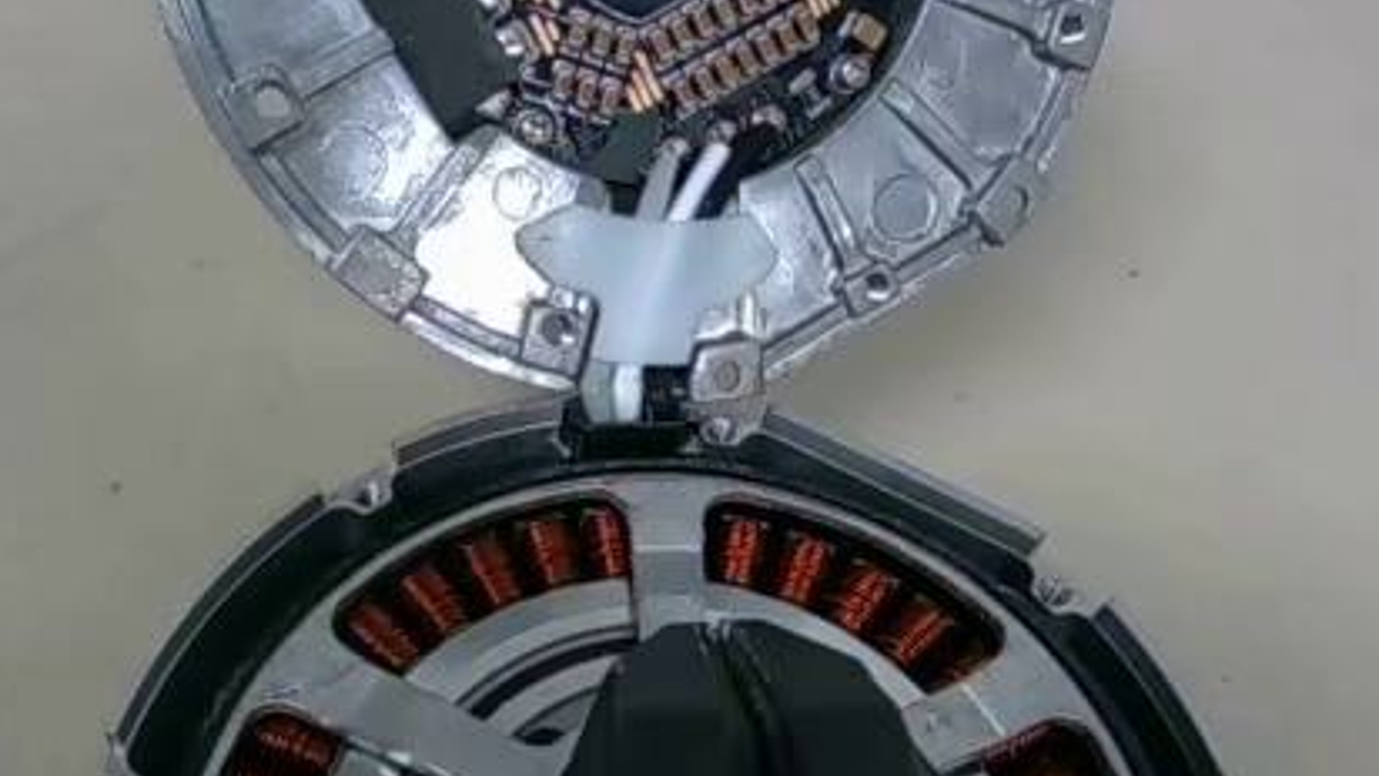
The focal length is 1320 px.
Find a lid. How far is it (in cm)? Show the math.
Position in the image: (634, 45)
Edge pixels: (185, 70), (1089, 70)
Span in pixels = 1089 - 185 = 904 px
Physical span ≈ 8.3 cm
Depth = focal length · physical span / span in pixels = 1320 · 8.3 / 904 = 12.1 cm
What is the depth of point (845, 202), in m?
0.123
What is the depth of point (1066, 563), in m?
0.149
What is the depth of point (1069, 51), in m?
0.123
